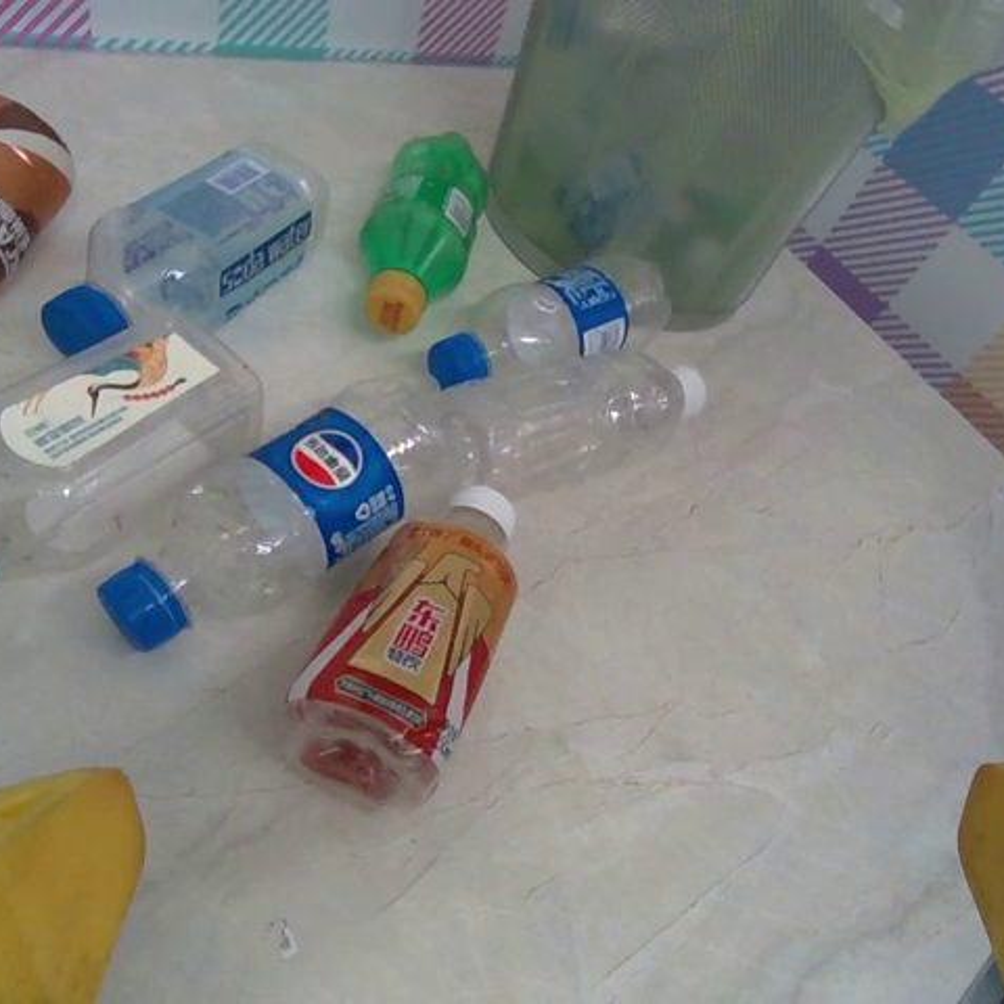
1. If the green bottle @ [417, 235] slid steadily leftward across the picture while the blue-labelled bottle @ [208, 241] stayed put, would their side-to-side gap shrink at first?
Yes
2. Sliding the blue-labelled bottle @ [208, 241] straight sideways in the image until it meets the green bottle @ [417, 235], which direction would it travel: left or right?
Right
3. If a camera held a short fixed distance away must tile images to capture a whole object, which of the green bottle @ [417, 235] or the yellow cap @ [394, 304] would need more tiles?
The green bottle
